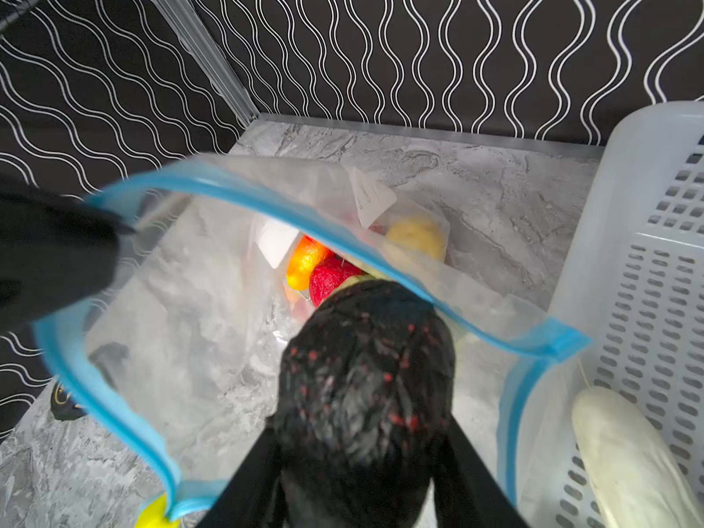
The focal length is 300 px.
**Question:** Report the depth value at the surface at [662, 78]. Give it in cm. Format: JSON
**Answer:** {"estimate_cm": 27.1}

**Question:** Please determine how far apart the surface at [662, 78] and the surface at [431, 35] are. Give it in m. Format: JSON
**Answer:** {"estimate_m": 0.234}

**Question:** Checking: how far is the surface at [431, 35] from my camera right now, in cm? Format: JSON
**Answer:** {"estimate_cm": 34.7}

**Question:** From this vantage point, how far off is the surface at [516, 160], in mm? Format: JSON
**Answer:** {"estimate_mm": 349}

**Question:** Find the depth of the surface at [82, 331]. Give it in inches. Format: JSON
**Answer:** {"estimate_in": 3.4}

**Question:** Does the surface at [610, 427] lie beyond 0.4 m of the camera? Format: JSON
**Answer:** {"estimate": false}

